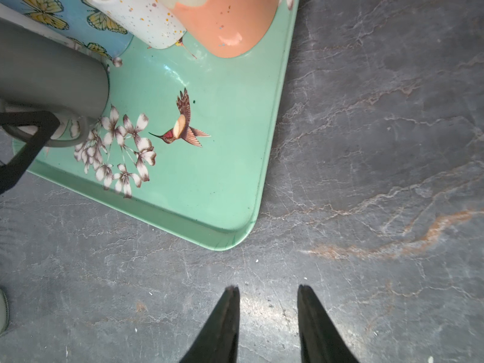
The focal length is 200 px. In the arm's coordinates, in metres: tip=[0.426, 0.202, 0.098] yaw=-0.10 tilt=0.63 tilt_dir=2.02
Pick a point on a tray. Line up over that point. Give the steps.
Tray: pixel (204, 194)
Where the gripper would land: (305, 249)
Offset right in the image ≈ -0.104 m
Offset up in the image ≈ 0.044 m
Image right, in the arm's axes = (cos(yaw), sin(yaw)) = (cos(-0.10), sin(-0.10)) = (0.995, -0.100)
Image up, in the arm's axes = (-sin(yaw), cos(yaw)) = (0.100, 0.995)
Move = offset right · image right + offset up · image up = -0.104 · (0.995, -0.100) + 0.044 · (0.100, 0.995) = (-0.099, 0.054) m
Goal = tip + move = (0.426, 0.202) + (-0.099, 0.054) = (0.327, 0.256) m
Length of the move = √((-0.099)² + 0.054²) = 0.113 m
Already lined up (within 0.02 m)? 0.113 ≥ 0.02, so no
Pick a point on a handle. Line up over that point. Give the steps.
Handle: pixel (77, 138)
Where the gripper would land: (305, 249)
Offset right in the image ≈ -0.305 m
Offset up in the image ≈ 0.111 m
Image right, in the arm's axes = (cos(yaw), sin(yaw)) = (cos(-0.10), sin(-0.10)) = (0.995, -0.100)
Image up, in the arm's axes = (-sin(yaw), cos(yaw)) = (0.100, 0.995)
Move = offset right · image right + offset up · image up = -0.305 · (0.995, -0.100) + 0.111 · (0.100, 0.995) = (-0.292, 0.141) m
Goal = tip + move = (0.426, 0.202) + (-0.292, 0.141) = (0.134, 0.343) m
Length of the move = √((-0.292)² + 0.141²) = 0.324 m
Already lined up (within 0.02 m)? 0.324 ≥ 0.02, so no
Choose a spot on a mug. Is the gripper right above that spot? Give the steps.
Mug: pixel (44, 72)
Where the gripper would land: (305, 249)
Offset right in the image ≈ -0.261 m
Offset up in the image ≈ 0.161 m
Image right, in the arm's axes = (cos(yaw), sin(yaw)) = (cos(-0.10), sin(-0.10)) = (0.995, -0.100)
Image up, in the arm's axes = (-sin(yaw), cos(yaw)) = (0.100, 0.995)
Move = offset right · image right + offset up · image up = -0.261 · (0.995, -0.100) + 0.161 · (0.100, 0.995) = (-0.244, 0.186) m
Goal = tip + move = (0.426, 0.202) + (-0.244, 0.186) = (0.182, 0.388) m
Length of the move = √((-0.244)² + 0.186²) = 0.307 m
Lined up (within 0.02 m)? 0.307 ≥ 0.02, so no
